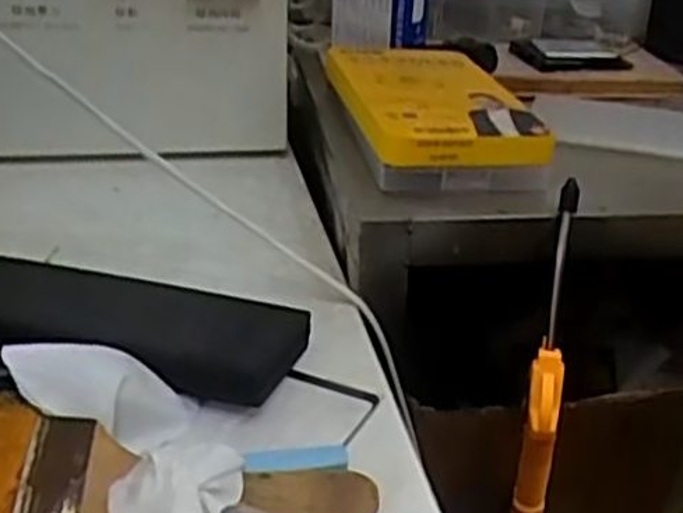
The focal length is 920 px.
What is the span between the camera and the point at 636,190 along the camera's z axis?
22.49 inches

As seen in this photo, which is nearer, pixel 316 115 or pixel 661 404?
pixel 661 404

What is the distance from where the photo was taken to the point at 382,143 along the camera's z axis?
0.529 m

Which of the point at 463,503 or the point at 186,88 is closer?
the point at 463,503

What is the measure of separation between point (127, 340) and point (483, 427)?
0.236 m

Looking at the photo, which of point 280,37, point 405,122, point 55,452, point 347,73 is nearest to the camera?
point 55,452

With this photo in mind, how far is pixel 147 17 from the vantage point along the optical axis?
65.3 cm

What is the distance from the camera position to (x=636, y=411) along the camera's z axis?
0.583 meters

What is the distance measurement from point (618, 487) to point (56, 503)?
40.2 centimetres

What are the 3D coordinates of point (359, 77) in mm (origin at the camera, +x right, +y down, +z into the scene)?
(12, -117, 607)

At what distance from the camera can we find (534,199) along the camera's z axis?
54.7 centimetres

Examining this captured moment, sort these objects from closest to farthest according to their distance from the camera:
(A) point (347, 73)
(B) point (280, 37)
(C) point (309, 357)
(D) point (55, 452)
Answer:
(D) point (55, 452), (C) point (309, 357), (A) point (347, 73), (B) point (280, 37)

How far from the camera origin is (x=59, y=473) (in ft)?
1.184

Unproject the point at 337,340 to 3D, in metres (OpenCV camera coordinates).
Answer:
(-0.002, 0.045, 0.495)

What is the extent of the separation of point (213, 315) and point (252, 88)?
27.5 cm

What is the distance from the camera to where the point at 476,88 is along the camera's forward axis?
602 mm

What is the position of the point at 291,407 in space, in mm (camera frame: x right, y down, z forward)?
(-23, 71, 438)

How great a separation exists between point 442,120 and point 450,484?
0.225 meters

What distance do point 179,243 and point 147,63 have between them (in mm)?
155

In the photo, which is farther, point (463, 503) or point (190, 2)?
point (190, 2)

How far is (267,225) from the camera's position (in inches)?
24.10

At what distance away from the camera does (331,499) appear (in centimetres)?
36.9

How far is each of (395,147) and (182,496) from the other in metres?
0.241
